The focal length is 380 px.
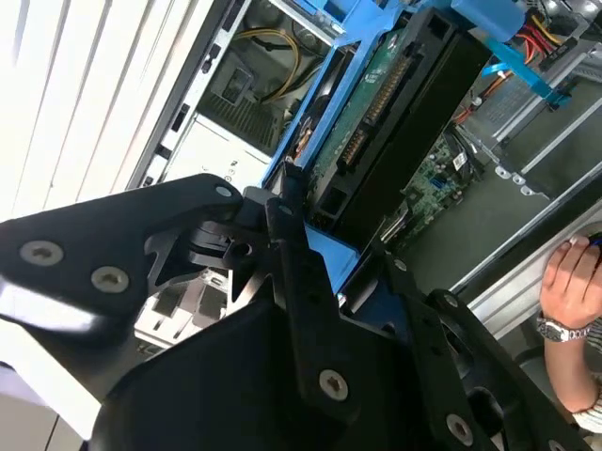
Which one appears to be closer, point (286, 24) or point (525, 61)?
point (525, 61)

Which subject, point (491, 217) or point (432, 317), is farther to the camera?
point (491, 217)

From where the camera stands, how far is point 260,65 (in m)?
0.432

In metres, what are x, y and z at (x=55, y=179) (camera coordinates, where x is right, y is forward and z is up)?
(-0.351, 0.534, 0.064)

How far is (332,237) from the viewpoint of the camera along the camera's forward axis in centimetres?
12.9

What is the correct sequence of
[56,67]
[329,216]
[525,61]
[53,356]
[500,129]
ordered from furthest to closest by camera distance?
1. [56,67]
2. [500,129]
3. [525,61]
4. [329,216]
5. [53,356]

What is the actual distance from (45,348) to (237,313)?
34 millimetres

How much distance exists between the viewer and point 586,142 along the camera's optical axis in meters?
0.362

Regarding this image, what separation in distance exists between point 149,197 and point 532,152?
0.457 metres

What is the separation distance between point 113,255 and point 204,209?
30 mm

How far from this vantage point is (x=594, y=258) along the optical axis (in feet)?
1.691

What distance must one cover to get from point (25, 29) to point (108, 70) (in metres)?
0.096

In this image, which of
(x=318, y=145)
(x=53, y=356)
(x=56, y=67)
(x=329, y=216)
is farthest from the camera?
(x=56, y=67)

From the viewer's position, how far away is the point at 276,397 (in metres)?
0.065

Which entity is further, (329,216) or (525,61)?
(525,61)

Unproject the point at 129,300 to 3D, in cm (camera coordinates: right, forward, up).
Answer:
(-3.0, 6.6, -1.4)

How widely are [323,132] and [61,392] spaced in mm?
128

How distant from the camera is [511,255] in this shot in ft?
1.201

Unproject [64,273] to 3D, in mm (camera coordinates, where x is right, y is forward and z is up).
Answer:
(-41, 65, -9)

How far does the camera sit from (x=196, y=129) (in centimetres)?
32.1

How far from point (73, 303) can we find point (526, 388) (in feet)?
0.337

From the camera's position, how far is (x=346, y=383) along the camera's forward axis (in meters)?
0.066

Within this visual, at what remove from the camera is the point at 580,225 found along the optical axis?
1.795 feet
